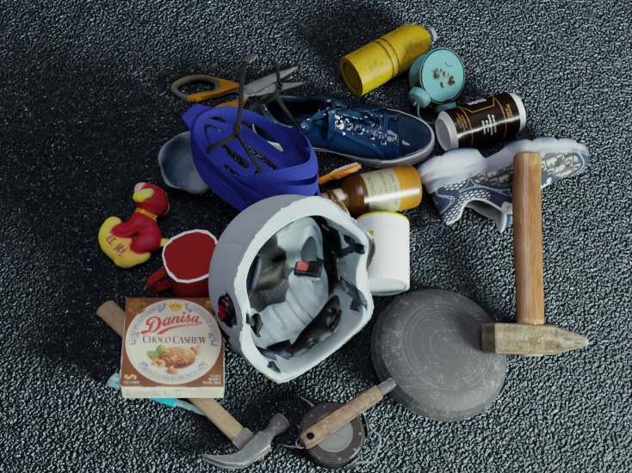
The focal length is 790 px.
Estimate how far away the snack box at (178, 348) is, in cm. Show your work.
Edge pixels: (121, 347), (223, 347)
Actual size across the view ≈ 14.5 cm
Size in the image = 223 - 121 = 102 px
Distance = focal length × actual size / size in the image = 790 × 14.5 / 102 = 112.3 cm
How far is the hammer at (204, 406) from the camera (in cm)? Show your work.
Edge pixels: (97, 310), (280, 434)
Actual size across the view ≈ 31.6 cm
Size in the image = √((280 - 97)² + (434 - 310)²) = 221 px
Distance = focal length × actual size / size in the image = 790 × 31.6 / 221 = 113.0 cm
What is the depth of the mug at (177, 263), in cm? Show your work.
Edge pixels: (146, 279), (208, 279)
Actual size across the view ≈ 9.0 cm
Size in the image = 208 - 146 = 62 px
Distance = focal length × actual size / size in the image = 790 × 9.0 / 62 = 114.7 cm
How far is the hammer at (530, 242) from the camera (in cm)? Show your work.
Edge pixels: (516, 154), (565, 351)
Actual size across the view ≈ 29.5 cm
Size in the image = √((565 - 516)² + (351 - 154)²) = 203 px
Distance = focal length × actual size / size in the image = 790 × 29.5 / 203 = 114.8 cm
